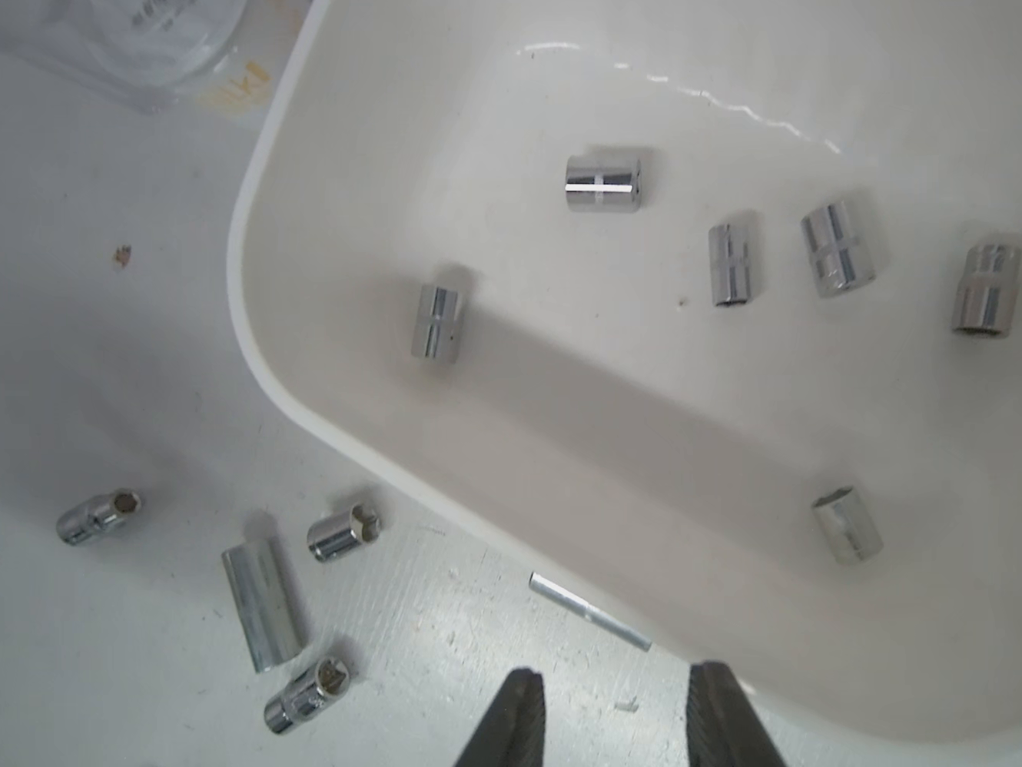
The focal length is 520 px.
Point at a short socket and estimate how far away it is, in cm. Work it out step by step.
Pixel: (993, 261)
Edges: (979, 337), (995, 242)
Span in the image = √((995 - 979)² + (337 - 242)²) = 96 px
Actual span ≈ 2.9 cm
Depth = focal length · actual span / span in the image = 520 · 2.9 / 96 = 15.7 cm
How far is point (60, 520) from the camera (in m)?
0.224
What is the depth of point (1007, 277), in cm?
16.3
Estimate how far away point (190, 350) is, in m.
0.222
